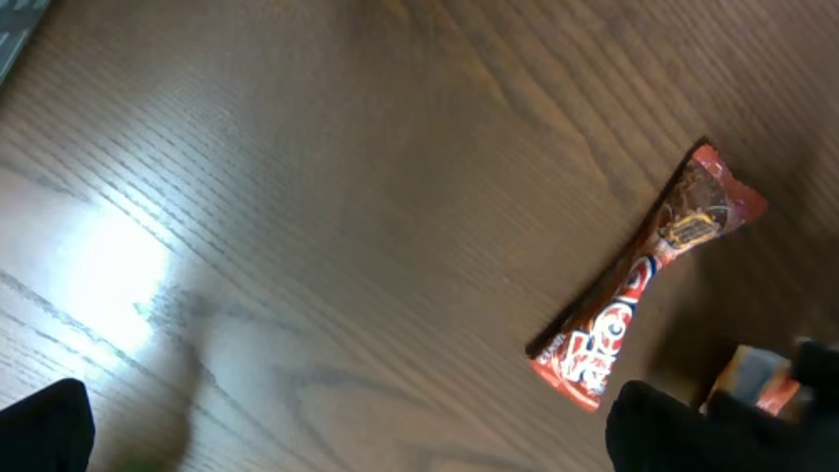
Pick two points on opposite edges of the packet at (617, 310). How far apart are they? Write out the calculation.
Physical size: about 17.2 cm
Edges: (554, 385), (733, 175)
Size in the image = sqrt((733 - 554)^2 + (385 - 175)^2) = 276 px
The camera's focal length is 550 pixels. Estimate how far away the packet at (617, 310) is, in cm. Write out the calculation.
Depth = focal length * physical size / size in the image = 550 * 17.2 / 276 = 34.3 cm
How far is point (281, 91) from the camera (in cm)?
29.4
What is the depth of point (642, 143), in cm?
33.1
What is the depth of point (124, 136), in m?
0.29
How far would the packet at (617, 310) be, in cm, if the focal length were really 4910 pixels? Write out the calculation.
Depth = focal length * physical size / size in the image = 4910 * 17.2 / 276 = 306.0 cm
